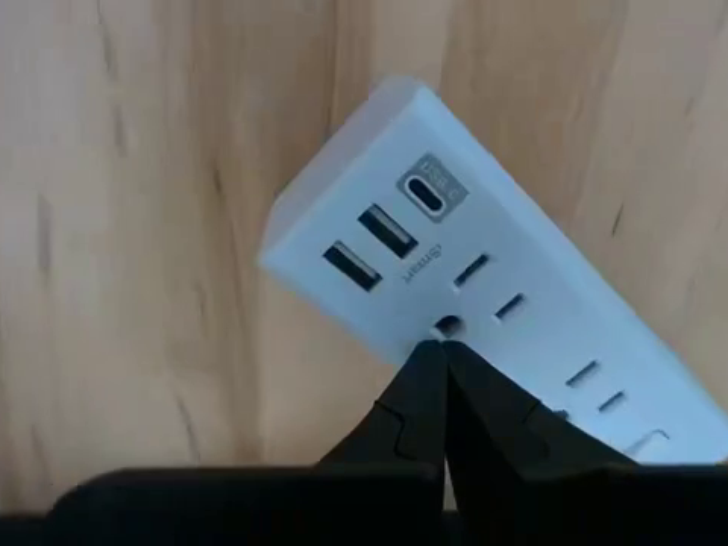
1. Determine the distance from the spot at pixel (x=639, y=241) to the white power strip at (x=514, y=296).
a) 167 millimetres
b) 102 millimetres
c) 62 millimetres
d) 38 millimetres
c
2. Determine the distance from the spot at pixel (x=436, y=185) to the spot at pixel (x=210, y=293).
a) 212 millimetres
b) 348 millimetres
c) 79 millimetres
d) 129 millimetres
c
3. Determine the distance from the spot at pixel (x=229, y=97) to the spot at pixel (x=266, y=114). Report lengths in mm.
9 millimetres
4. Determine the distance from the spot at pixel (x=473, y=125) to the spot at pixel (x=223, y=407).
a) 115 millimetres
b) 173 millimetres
a
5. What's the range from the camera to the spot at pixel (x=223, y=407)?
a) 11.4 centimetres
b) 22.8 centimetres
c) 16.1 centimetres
c
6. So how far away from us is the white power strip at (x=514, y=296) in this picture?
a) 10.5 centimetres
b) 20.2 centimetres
a
